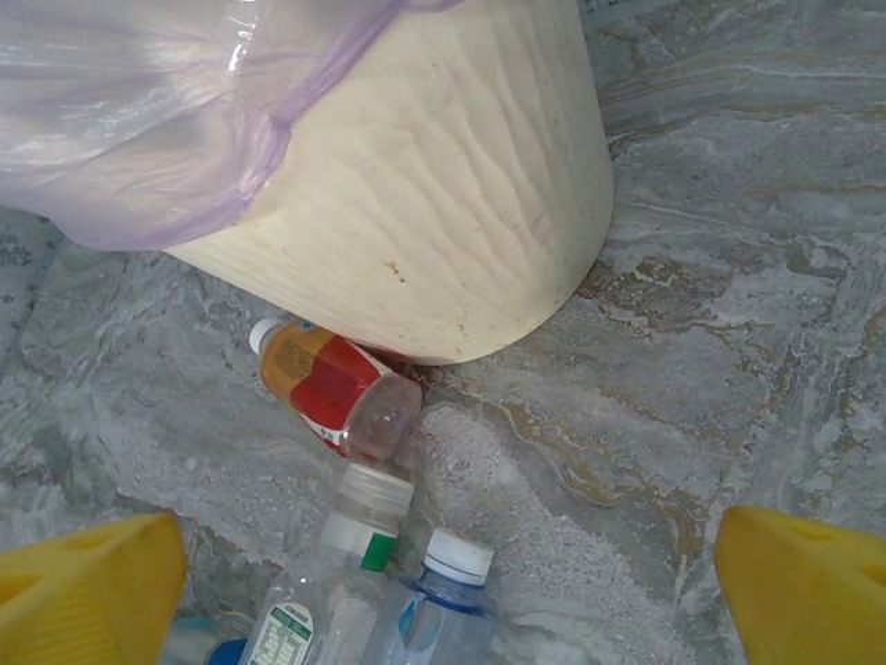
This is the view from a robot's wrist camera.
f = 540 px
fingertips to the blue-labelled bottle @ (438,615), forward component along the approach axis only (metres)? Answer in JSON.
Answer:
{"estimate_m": 0.095}
